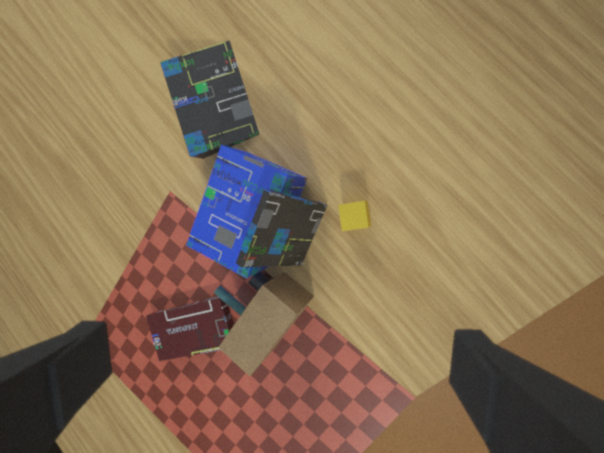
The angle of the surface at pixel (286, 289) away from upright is 0°.
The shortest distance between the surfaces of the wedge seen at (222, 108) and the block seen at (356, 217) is 13.6 cm.
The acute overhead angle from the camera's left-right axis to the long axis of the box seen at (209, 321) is 17°.
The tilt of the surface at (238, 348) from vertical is 90°.
